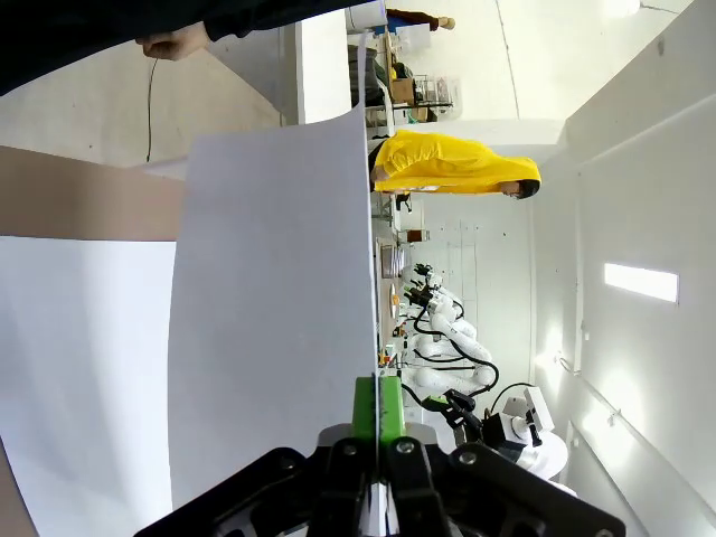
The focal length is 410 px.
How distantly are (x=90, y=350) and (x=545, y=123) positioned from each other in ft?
13.69

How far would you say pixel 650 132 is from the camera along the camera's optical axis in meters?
2.15

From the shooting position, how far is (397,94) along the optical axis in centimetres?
402.9

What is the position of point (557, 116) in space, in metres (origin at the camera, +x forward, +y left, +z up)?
(4.125, -2.350, 1.807)

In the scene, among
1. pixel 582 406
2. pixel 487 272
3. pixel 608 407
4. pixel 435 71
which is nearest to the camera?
pixel 608 407

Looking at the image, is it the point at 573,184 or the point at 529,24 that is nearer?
the point at 573,184

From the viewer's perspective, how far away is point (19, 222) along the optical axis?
17.1cm

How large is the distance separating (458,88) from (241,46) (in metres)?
3.01

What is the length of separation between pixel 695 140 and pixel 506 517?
2.64m

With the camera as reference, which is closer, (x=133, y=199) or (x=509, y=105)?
(x=133, y=199)

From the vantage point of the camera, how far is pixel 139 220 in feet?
0.94

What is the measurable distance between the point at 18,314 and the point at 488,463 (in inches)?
9.39

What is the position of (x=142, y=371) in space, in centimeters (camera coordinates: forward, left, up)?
(28.0, 16.9, -8.0)

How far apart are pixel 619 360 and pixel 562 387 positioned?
4.359 ft

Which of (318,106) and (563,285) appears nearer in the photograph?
(318,106)

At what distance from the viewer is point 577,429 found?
11.456 feet

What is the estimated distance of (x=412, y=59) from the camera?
451.3cm

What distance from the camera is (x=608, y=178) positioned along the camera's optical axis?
290.1cm

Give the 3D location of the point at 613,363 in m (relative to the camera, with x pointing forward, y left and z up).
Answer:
(2.896, -2.170, -0.785)

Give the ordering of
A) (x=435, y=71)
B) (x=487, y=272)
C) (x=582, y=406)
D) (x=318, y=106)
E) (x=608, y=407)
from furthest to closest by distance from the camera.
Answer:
(x=487, y=272) > (x=435, y=71) > (x=582, y=406) > (x=608, y=407) > (x=318, y=106)

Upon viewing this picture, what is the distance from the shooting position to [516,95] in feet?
13.97

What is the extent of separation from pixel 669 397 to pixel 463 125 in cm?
302.5

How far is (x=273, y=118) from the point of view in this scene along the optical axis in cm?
292.0
